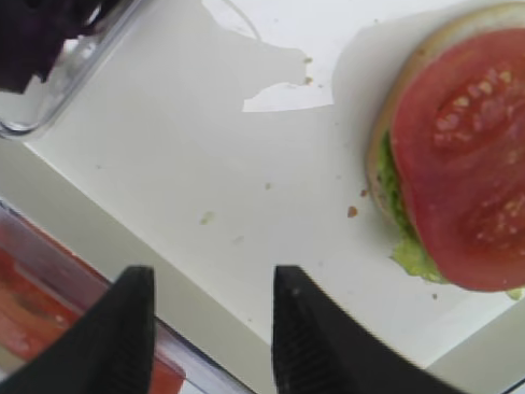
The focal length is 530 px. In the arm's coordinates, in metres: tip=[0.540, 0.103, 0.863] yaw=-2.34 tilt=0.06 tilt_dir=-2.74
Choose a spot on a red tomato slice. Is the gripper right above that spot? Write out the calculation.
Red tomato slice: at (473, 121)
Going straight down, the gripper lands at: (199, 177)
Error right in the picture ≈ 0.080 m
Error up in the picture ≈ 0.028 m
Picture right, in the arm's axes = (cos(yaw), sin(yaw)) = (cos(-2.34), sin(-2.34)) = (-0.696, -0.718)
Picture up, in the arm's axes = (-sin(yaw), cos(yaw)) = (0.718, -0.696)
Move = error right × picture right + error up × picture up = 0.080 × (-0.696, -0.718) + 0.028 × (0.718, -0.696) = (-0.036, -0.077) m
Target = tip + move = (0.540, 0.103) + (-0.036, -0.077) = (0.504, 0.026) m
Length of the move = √((-0.036)² + (-0.077)²) = 0.085 m
Lined up (within 0.02 m)? 0.085 ≥ 0.02, so no
